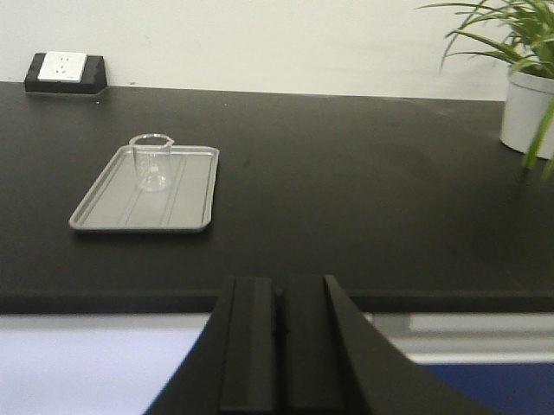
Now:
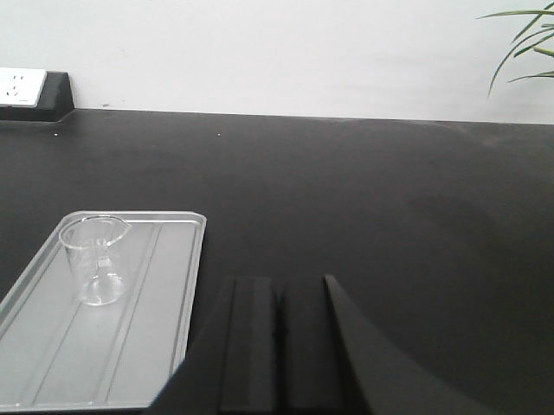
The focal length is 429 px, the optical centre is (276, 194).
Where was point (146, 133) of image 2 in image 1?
[168, 103]
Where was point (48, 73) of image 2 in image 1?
[87, 56]
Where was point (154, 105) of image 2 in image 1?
[171, 84]
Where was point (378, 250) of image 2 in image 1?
[339, 171]
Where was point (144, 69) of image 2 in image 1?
[164, 54]
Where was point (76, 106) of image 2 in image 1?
[109, 84]
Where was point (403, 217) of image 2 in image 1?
[361, 155]
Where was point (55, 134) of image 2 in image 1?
[97, 102]
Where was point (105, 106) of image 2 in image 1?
[132, 84]
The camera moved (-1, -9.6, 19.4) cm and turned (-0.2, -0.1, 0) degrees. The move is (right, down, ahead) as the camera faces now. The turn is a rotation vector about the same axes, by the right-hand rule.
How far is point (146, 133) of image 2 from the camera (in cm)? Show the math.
In image 1: (168, 103)
Lens distortion: small
With the camera's turn undone = (168, 103) rotated by (0.2, 0.1, 0) degrees = (169, 101)
Shift in y = 101 - 133 = -32 px
Pixels from centre = 101 - 194 = -93 px
Depth = (focal length * move down - pixels from centre * move ahead) / shift = (429 * (-9.6) - (-93) * 19.4) / (-32) = (-4118.4 - (-1804.2)) / (-32) = -2314.2 / (-32) = 72.3 cm
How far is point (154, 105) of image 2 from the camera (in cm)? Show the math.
In image 1: (171, 84)
Lens distortion: small
With the camera's turn undone = (171, 84) rotated by (0.2, 0.1, 0) degrees = (172, 82)
Shift in y = 82 - 105 = -23 px
Pixels from centre = 82 - 194 = -112 px
Depth = (focal length * move down - pixels from centre * move ahead) / shift = (429 * (-9.6) - (-112) * 19.4) / (-23) = (-4118.4 - (-2172.8)) / (-23) = -1945.6 / (-23) = 84.6 cm
